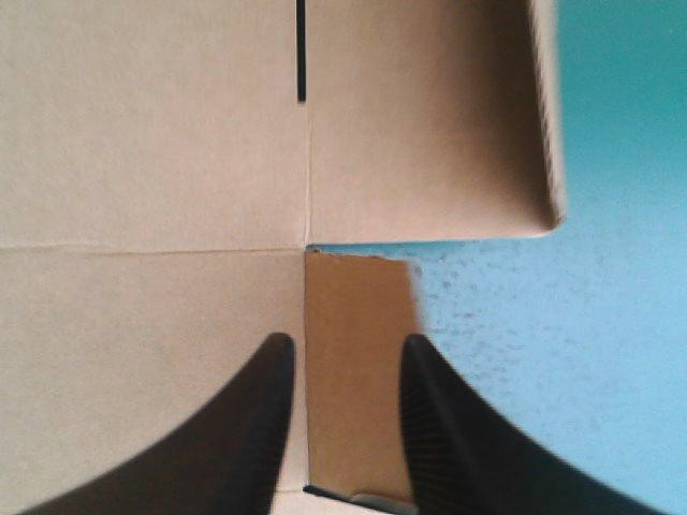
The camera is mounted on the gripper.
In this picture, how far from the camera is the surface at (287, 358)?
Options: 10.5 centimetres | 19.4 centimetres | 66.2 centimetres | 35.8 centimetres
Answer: 10.5 centimetres
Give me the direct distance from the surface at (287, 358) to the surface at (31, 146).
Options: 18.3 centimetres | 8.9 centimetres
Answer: 18.3 centimetres
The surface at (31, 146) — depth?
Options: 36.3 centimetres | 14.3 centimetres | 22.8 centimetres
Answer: 22.8 centimetres
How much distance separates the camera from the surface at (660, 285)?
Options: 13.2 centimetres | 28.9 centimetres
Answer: 28.9 centimetres
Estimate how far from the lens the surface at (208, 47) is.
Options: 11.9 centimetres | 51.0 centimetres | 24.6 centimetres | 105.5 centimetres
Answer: 24.6 centimetres
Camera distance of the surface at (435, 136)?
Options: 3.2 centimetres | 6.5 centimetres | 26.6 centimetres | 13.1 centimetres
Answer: 26.6 centimetres
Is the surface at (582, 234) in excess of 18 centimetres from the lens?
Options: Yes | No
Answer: Yes
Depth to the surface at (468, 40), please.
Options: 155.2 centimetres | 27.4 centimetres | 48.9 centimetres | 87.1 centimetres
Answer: 27.4 centimetres
